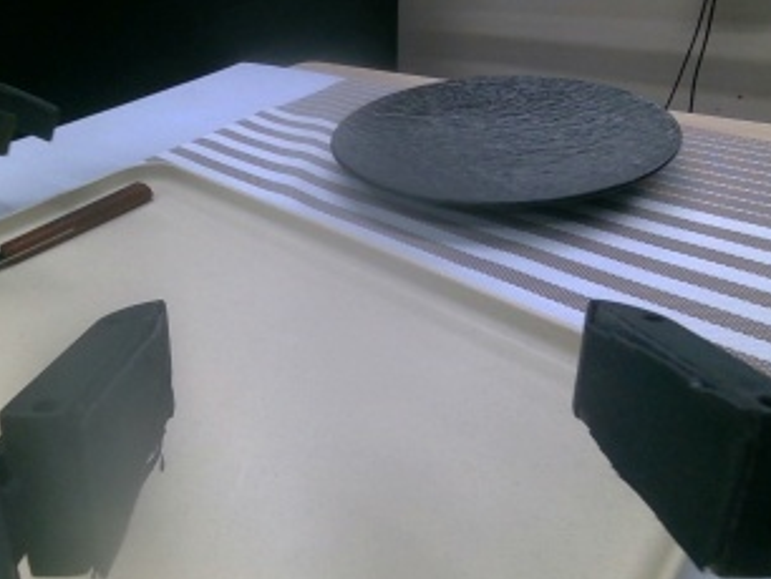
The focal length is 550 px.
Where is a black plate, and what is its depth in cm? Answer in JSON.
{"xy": [487, 139], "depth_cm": 36.6}
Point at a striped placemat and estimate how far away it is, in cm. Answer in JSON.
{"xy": [719, 245], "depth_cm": 25.4}
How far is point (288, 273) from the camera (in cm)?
27.5
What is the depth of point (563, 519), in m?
0.15
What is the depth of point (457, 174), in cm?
32.9
